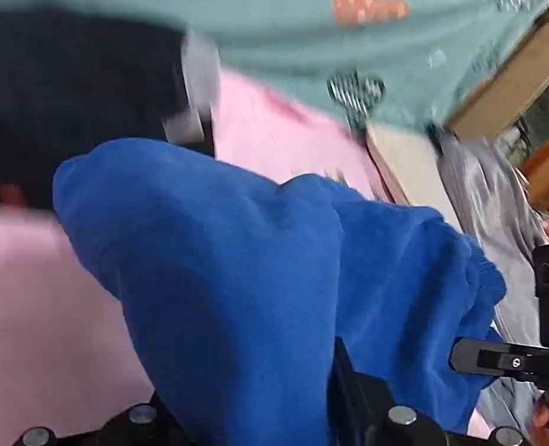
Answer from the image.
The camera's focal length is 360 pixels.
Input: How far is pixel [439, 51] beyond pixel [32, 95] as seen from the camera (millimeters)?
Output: It's 456 mm deeper.
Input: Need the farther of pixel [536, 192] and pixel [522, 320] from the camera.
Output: Pixel [536, 192], it's more distant.
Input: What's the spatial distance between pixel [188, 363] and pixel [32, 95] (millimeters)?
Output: It's about 263 mm.
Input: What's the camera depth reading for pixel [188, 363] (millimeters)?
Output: I'd estimate 81 mm.
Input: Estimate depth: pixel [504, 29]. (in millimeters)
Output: About 675 mm from the camera.
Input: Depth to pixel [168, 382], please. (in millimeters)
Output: Pixel [168, 382] sits about 81 mm away.
